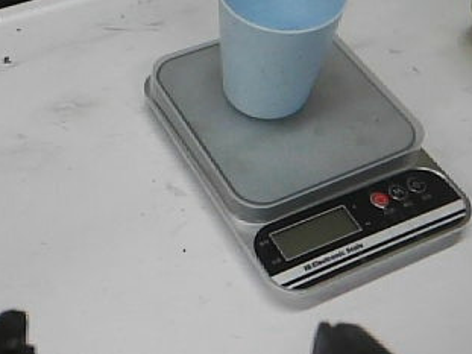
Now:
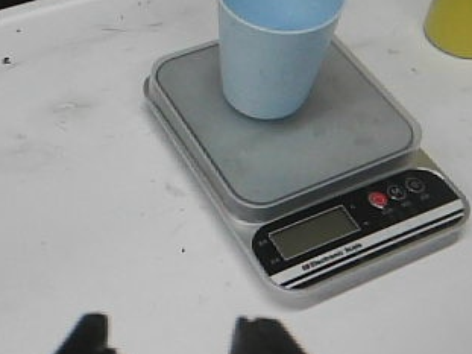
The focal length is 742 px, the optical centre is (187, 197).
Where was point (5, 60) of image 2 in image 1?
[5, 59]
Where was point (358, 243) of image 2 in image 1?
[360, 244]
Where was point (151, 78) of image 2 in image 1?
[151, 77]
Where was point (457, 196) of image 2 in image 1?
[459, 196]
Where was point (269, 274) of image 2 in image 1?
[270, 274]
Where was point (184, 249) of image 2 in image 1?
[185, 250]
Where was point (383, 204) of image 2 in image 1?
[384, 204]
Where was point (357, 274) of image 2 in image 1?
[359, 274]
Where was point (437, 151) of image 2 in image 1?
[439, 150]
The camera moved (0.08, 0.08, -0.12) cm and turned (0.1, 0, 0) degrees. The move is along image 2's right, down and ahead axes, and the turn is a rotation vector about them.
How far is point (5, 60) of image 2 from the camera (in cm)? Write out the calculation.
Same point in image 1: (5, 59)
Lens distortion: small
Corrected for the turn = (5, 59) rotated by (-0.1, 0, 0) degrees = (5, 60)
Disparity in x = 5 - 5 = 0 px, too small to triangulate
Depth ~ 56.7 cm
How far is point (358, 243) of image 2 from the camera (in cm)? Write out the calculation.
Same point in image 1: (360, 244)
Lens distortion: small
Corrected for the turn = (360, 244) rotated by (-0.1, 0, 0) degrees = (360, 245)
Disparity in x = 360 - 358 = 2 px, too small to triangulate
Depth ~ 44.6 cm
